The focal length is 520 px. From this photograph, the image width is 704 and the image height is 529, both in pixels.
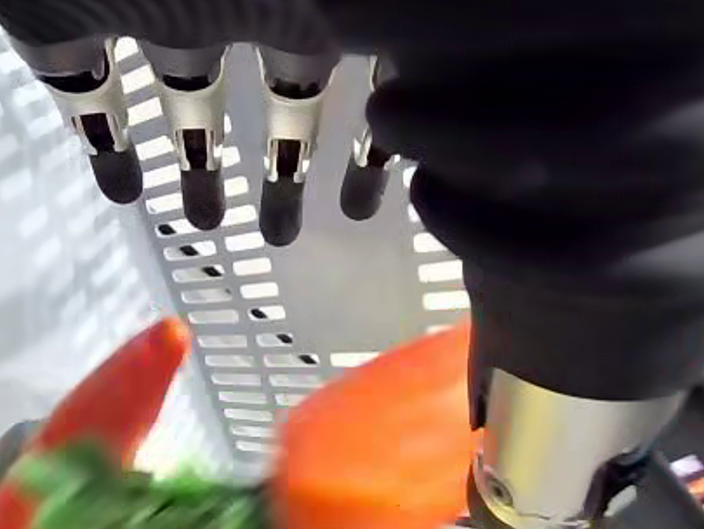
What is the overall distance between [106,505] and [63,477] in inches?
0.57

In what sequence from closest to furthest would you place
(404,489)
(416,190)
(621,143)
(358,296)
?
(621,143)
(416,190)
(404,489)
(358,296)

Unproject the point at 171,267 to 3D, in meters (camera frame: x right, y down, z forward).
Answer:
(-0.098, 0.002, 0.274)

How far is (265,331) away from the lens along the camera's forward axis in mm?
274

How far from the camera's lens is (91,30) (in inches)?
2.88

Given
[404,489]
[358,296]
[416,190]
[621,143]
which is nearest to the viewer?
[621,143]

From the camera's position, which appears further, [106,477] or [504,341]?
[106,477]

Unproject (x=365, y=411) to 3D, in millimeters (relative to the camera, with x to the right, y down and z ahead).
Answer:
(3, 37, 131)

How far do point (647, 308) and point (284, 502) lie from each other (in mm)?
96

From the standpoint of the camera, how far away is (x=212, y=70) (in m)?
0.112

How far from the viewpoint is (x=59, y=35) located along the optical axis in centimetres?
7.5

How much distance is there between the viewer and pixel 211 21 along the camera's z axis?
6.9 centimetres

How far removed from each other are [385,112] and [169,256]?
225 mm

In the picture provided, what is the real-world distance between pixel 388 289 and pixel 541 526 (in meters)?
0.145

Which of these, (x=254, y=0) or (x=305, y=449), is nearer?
(x=254, y=0)

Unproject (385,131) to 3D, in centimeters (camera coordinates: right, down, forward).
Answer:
(0.4, -1.7, 7.2)

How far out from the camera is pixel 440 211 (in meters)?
0.071

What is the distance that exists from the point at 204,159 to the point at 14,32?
67 mm

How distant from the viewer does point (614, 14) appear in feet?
0.158

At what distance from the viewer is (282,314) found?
26.4 cm

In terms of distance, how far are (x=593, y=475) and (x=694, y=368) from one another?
0.087ft

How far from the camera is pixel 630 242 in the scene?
59 millimetres

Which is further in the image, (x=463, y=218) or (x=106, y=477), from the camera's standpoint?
(x=106, y=477)
